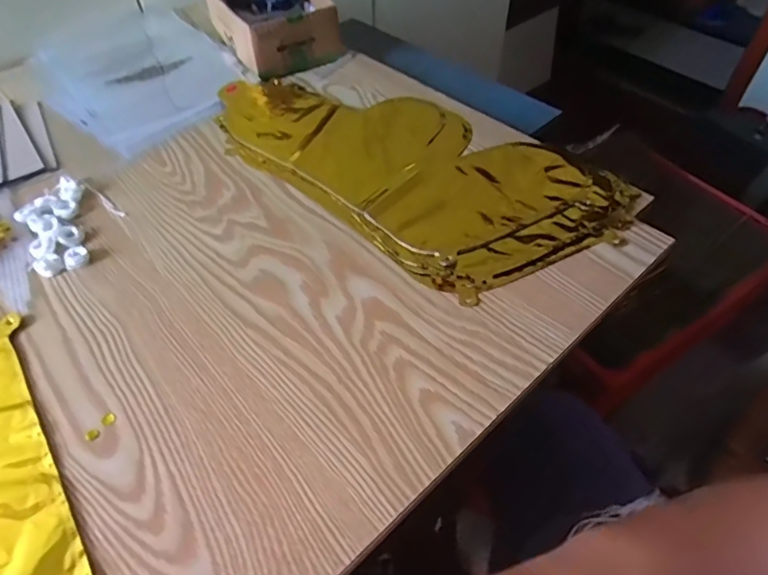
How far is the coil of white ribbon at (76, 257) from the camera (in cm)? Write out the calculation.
Edge pixels: (63, 261), (89, 253)
Physical size ~ 2.4 cm
Size in pixels = sqrt((89 - 63)**2 + (261 - 253)**2) = 27 px
Focal length ~ 500 px
Depth = focal length * physical size / size in pixels = 500 * 2.4 / 27 = 44.4 cm
